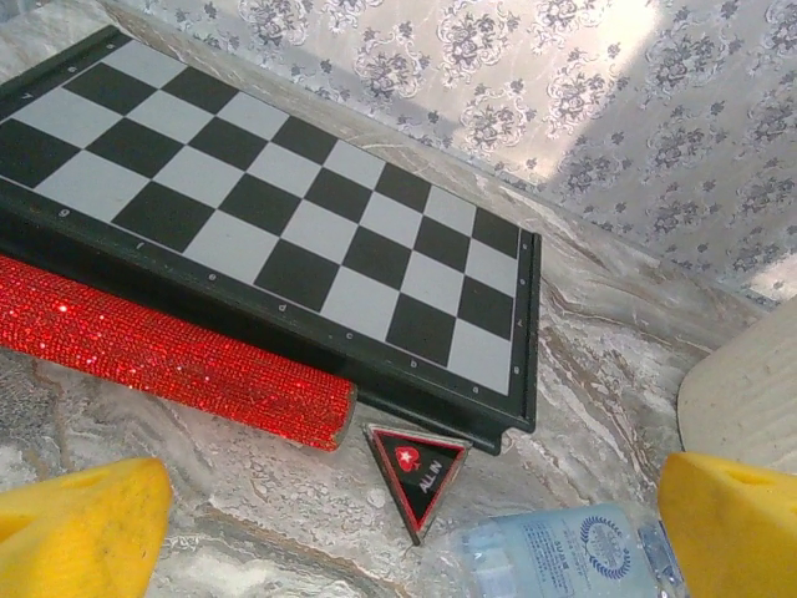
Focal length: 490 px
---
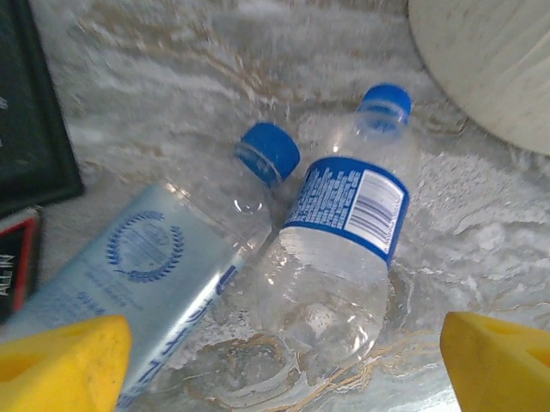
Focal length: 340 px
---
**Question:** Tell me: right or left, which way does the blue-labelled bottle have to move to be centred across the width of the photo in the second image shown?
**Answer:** Right.

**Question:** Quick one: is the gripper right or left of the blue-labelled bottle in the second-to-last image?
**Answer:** Left.

